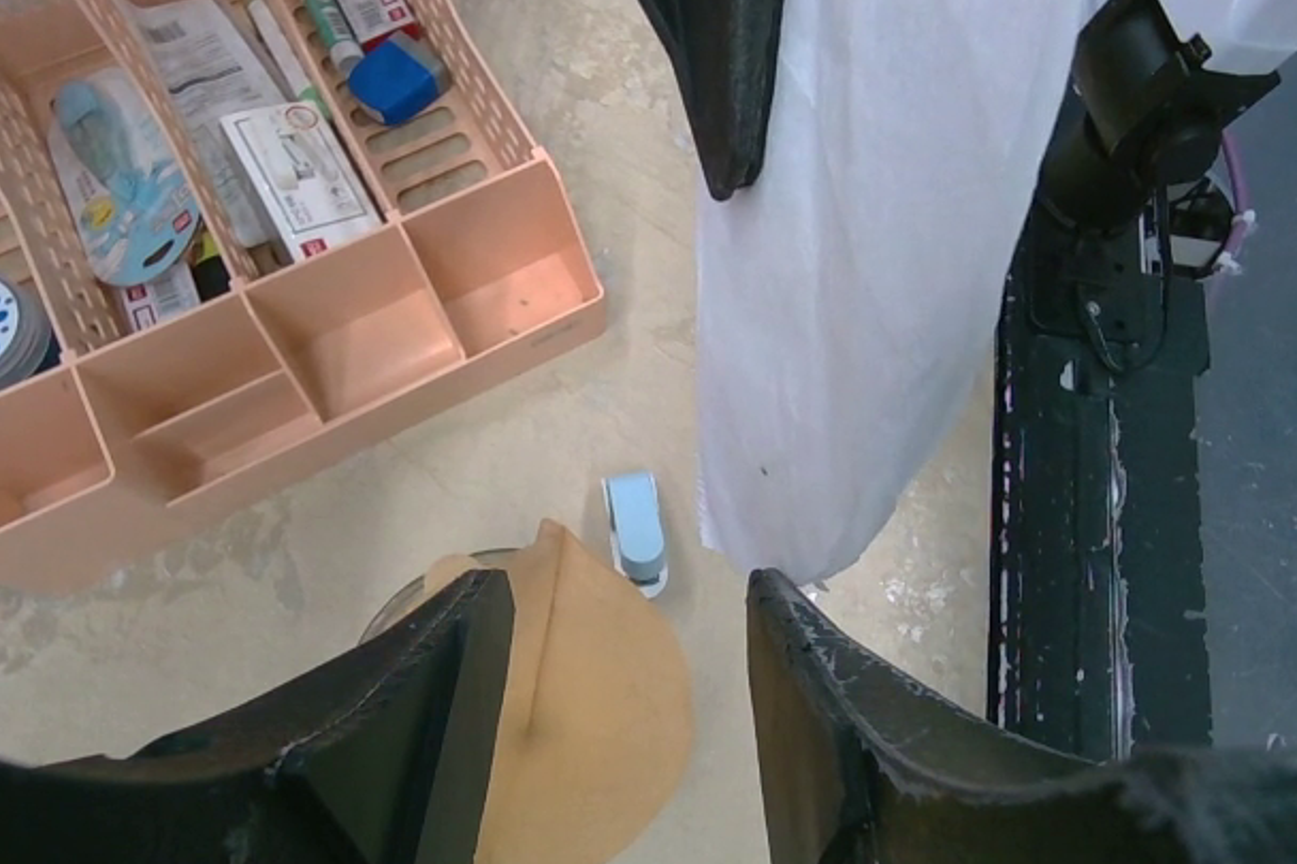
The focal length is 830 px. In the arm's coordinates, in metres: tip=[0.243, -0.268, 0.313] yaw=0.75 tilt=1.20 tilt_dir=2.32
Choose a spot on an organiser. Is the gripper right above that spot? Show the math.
Organiser: pixel (156, 432)
Going straight down, the gripper lands at: (631, 670)
Offset right in the image: about -0.232 m
Offset up in the image: about 0.121 m
Image right, in the arm's axes = (cos(yaw), sin(yaw)) = (cos(0.75), sin(0.75)) = (0.732, 0.682)
Image up, in the arm's axes = (-sin(yaw), cos(yaw)) = (-0.682, 0.732)
Move = offset right * image right + offset up * image up = -0.232 * (0.732, 0.682) + 0.121 * (-0.682, 0.732) = (-0.252, -0.070) m
Target = tip + move = (0.243, -0.268) + (-0.252, -0.070) = (-0.009, -0.338) m
Distance to move = sqrt((-0.252)^2 + (-0.070)^2) = 0.262 m
Lined up (within 0.02 m)? 0.262 >= 0.02, so no
